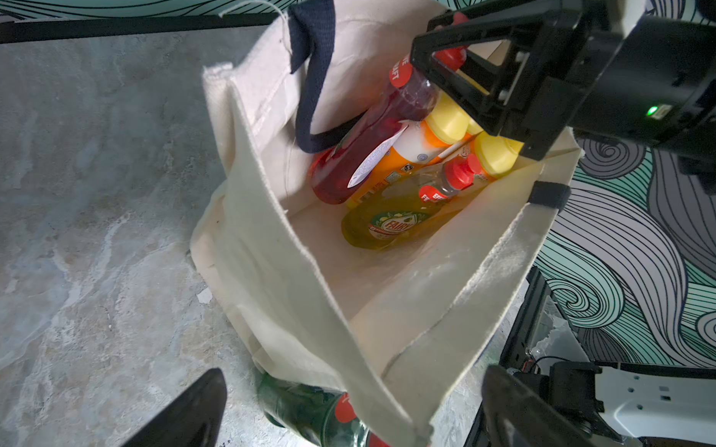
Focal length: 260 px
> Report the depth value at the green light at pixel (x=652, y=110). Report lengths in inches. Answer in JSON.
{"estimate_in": 5.6}
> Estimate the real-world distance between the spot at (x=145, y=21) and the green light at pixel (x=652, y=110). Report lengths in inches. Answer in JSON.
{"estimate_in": 21.1}
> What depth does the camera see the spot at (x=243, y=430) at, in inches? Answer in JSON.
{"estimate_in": 10.2}
